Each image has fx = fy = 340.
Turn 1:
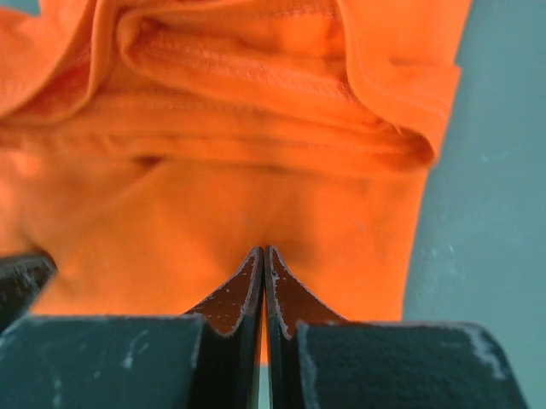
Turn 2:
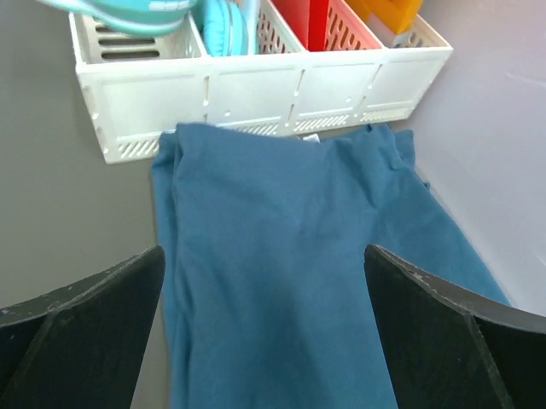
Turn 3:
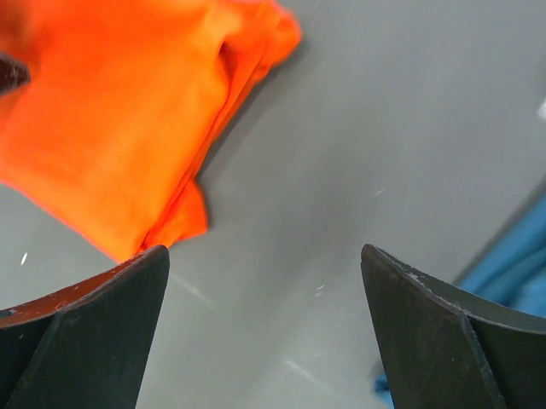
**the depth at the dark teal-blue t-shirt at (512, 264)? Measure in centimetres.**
Its depth is about 22.4 centimetres.

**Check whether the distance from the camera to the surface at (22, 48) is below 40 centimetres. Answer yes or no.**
Yes

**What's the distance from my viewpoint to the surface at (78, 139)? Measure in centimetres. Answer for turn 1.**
13.2 centimetres.

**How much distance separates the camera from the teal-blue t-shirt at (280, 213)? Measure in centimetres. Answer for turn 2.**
It's roughly 24.6 centimetres from the lens.

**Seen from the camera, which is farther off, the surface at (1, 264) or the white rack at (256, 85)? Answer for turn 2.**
The white rack at (256, 85) is the farther one.

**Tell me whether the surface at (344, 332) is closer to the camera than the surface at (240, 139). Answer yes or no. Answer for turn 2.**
Yes

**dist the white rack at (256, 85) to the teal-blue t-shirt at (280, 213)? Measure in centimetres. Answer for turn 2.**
Somewhere around 10.6 centimetres.

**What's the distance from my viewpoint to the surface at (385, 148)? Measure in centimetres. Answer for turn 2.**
28.0 centimetres from the camera.

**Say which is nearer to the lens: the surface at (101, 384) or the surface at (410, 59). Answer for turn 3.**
That would be the surface at (101, 384).

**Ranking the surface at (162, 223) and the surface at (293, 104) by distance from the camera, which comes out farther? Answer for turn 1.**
The surface at (162, 223) is further.

